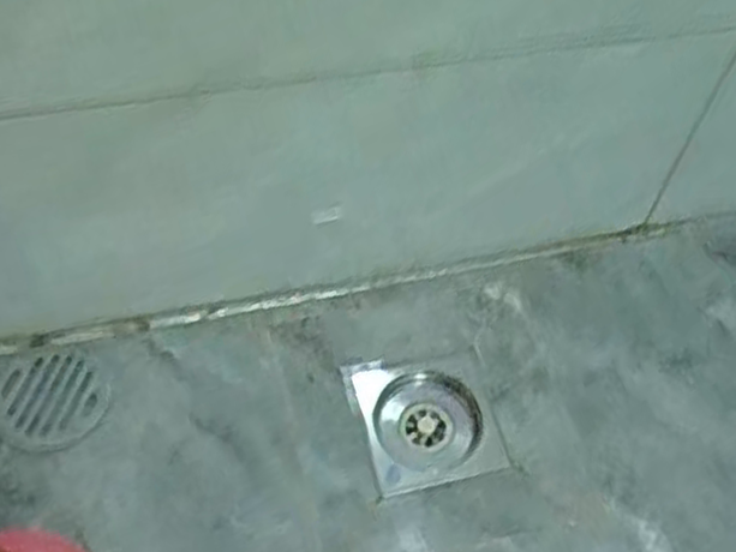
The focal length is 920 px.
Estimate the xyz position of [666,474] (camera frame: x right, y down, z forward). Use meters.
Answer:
(0.216, 0.143, 0.654)

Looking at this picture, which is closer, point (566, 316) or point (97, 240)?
point (97, 240)

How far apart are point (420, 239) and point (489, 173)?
0.264 feet

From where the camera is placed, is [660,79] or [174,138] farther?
[660,79]

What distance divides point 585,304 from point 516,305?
0.055 m

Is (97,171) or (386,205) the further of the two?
(386,205)

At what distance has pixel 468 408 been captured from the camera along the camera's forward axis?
2.249ft

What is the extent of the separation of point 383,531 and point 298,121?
27.9cm

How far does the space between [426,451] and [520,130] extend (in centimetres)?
24.3

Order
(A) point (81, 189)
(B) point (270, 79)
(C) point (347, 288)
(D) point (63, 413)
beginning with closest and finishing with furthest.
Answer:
(B) point (270, 79) < (A) point (81, 189) < (D) point (63, 413) < (C) point (347, 288)

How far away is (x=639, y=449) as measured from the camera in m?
0.665

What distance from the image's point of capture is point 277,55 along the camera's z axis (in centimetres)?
50.3

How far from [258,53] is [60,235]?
200mm

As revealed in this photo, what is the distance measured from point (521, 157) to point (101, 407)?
342mm

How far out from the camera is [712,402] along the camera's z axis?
2.266ft

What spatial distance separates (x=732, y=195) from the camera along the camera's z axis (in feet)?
2.474

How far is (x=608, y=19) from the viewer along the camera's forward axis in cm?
54.9

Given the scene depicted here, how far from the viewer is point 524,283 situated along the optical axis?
0.732m

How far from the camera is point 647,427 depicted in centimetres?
67.4

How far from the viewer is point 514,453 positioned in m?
0.664

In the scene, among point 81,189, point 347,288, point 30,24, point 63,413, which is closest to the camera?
point 30,24

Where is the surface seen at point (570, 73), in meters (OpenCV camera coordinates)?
(0.130, -0.129, 0.582)

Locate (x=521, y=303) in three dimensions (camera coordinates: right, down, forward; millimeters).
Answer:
(122, 22, 727)
